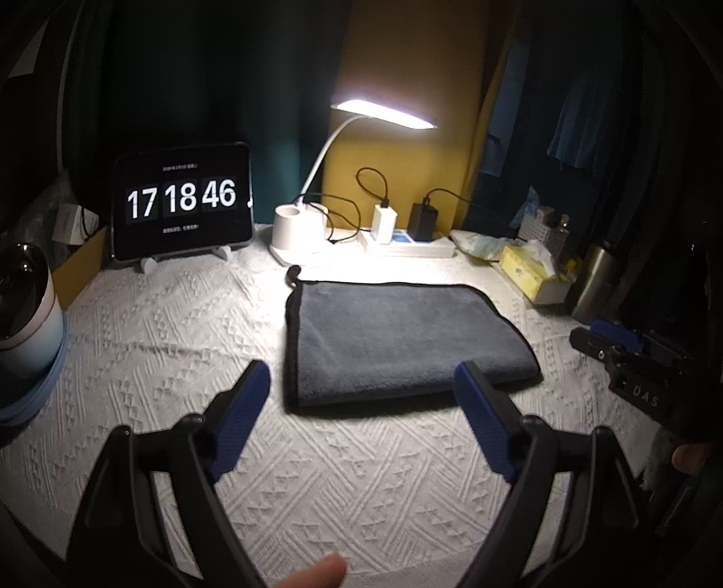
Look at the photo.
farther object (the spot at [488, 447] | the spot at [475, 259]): The spot at [475, 259]
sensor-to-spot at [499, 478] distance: 19.0 cm
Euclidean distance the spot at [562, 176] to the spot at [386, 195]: 191.1 cm
